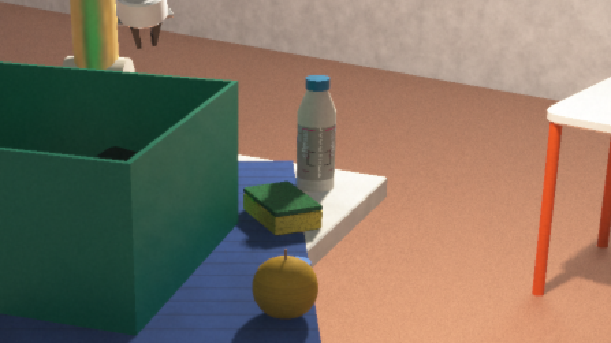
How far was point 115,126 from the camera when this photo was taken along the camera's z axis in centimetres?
132.5

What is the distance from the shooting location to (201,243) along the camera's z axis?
1209mm

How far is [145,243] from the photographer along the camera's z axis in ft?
3.455

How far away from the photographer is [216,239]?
1257 millimetres

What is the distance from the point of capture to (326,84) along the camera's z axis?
4.590 feet

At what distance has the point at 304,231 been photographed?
1309mm

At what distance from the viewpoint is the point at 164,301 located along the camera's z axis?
3.668ft

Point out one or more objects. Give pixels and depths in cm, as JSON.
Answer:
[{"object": "bottle", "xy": [316, 137], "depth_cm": 140.8}, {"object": "sponge", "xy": [283, 208], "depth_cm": 129.6}]
